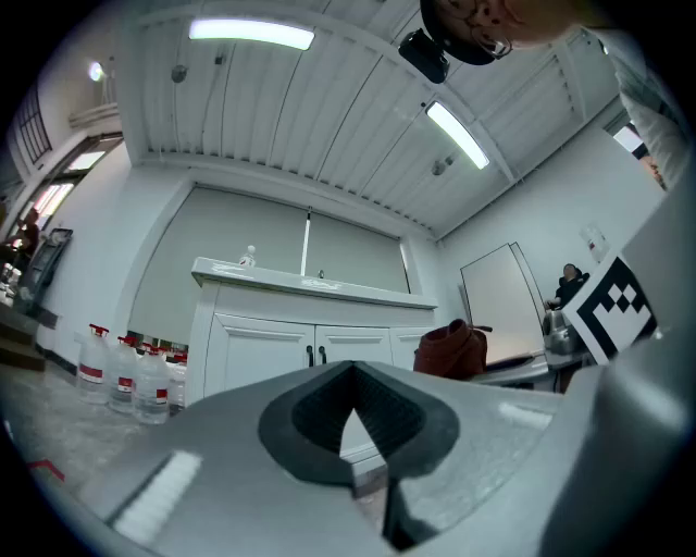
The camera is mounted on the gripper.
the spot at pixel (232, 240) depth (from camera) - 1.67m
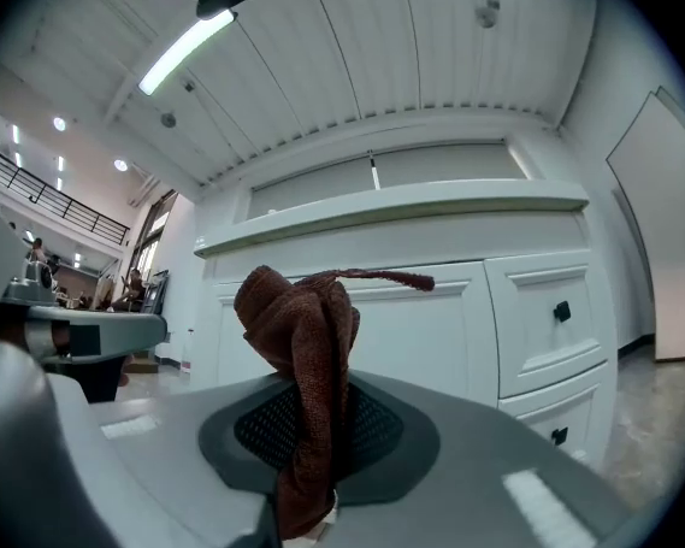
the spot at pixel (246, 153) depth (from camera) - 2.16m
